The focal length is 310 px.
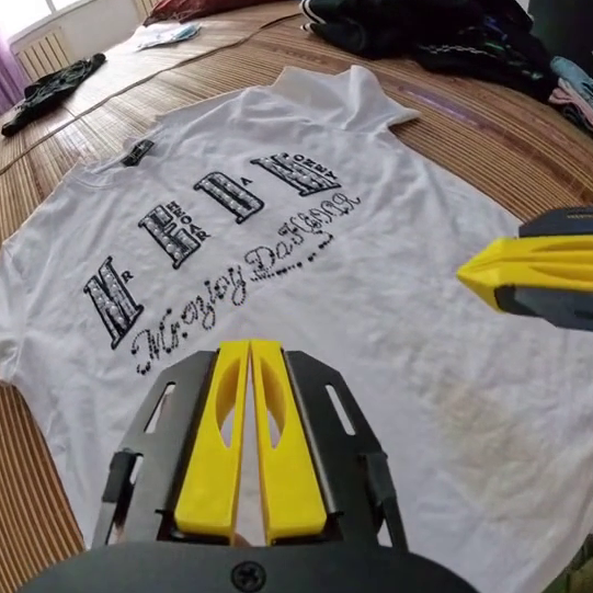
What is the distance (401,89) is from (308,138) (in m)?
0.268

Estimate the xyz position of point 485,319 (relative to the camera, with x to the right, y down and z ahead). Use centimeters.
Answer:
(19.2, 1.7, 28.6)

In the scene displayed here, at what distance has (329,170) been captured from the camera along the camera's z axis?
16.40 inches

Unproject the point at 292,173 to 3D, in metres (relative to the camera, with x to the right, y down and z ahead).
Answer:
(-0.003, -0.170, 0.415)

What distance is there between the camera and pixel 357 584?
0.131 ft

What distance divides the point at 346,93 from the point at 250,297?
45.4cm

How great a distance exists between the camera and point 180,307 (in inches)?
12.00

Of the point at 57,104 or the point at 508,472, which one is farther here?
the point at 57,104

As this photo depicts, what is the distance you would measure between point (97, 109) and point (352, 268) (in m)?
0.813

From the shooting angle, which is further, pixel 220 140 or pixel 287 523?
pixel 220 140

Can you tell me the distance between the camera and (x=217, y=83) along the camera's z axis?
59.8 centimetres

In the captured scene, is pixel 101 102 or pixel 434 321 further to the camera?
pixel 101 102

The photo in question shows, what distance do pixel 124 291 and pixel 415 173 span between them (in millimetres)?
398

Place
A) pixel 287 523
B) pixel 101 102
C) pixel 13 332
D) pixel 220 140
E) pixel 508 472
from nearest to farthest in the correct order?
pixel 287 523, pixel 508 472, pixel 13 332, pixel 220 140, pixel 101 102

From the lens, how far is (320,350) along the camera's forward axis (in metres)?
0.270

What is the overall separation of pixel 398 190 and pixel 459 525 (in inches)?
14.52

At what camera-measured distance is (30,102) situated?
2.461 feet

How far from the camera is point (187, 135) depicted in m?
0.478

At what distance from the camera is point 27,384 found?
0.251 meters

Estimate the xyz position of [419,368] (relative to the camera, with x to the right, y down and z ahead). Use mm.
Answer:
(110, 61, 260)

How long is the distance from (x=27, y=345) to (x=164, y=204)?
0.262 m

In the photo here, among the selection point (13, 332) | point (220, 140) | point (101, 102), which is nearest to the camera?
point (13, 332)

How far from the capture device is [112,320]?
305 millimetres
